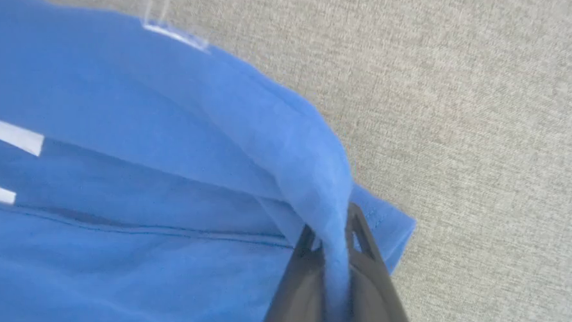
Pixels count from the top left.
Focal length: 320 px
> the depth at pixel <322, 5>?
a) 6.9 cm b) 10.1 cm c) 14.7 cm d) 4.7 cm
c
> Please verify whether the lens is less than 19 cm from pixel <544, 144>.
a) Yes b) No
a
> Using depth, how far is pixel <486, 93> from pixel <471, 139>?
a) 2.2 cm b) 3.7 cm c) 6.0 cm
a
> I'd like the distance from the camera to pixel <471, 139>.
a) 6.6 cm b) 13.7 cm c) 3.1 cm d) 28.5 cm
b
> Less than 8 cm between the lens and pixel <357, 110>?
a) No b) Yes
a
